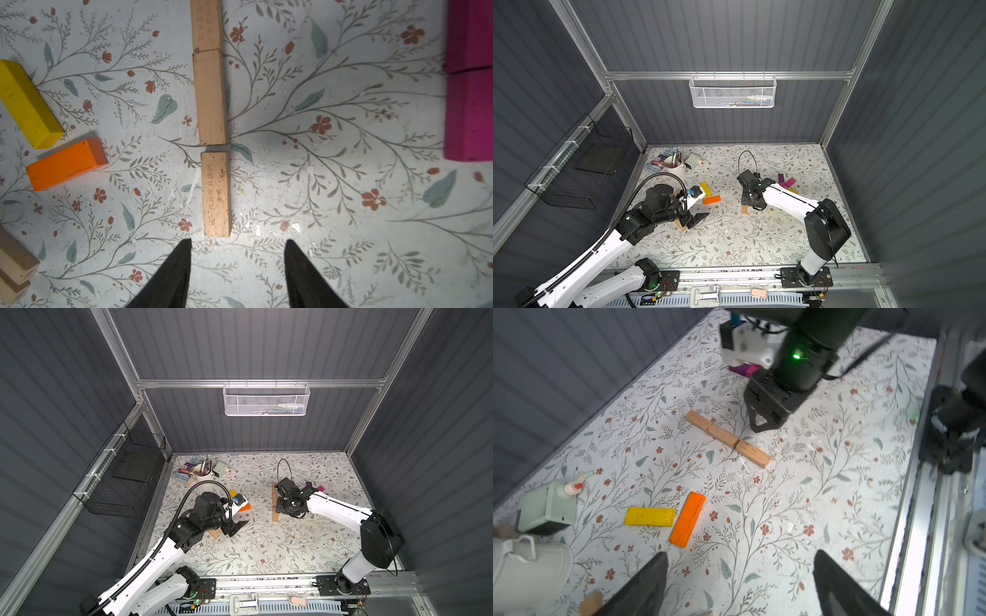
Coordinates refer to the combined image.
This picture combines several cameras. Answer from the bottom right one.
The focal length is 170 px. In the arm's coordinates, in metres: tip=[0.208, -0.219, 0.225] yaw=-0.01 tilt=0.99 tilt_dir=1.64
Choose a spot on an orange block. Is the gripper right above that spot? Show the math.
Orange block: pixel (687, 519)
Going straight down, the gripper lands at: (756, 563)
Gap right in the picture: about -0.119 m
Gap up in the picture: about 0.067 m
Picture right, in the arm's axes = (cos(yaw), sin(yaw)) = (cos(-0.01), sin(-0.01)) = (1.000, -0.010)
Picture up, in the arm's axes = (-sin(yaw), cos(yaw)) = (0.010, 1.000)
Move = gap right * picture right + gap up * picture up = -0.119 * (1.000, -0.010) + 0.067 * (0.010, 1.000) = (-0.118, 0.068) m
New position = tip + move = (0.208, -0.219) + (-0.118, 0.068) = (0.090, -0.151) m
Distance to move = sqrt((-0.118)^2 + 0.068^2) = 0.136 m
Lined up (within 0.02 m)? 0.136 >= 0.02, so no
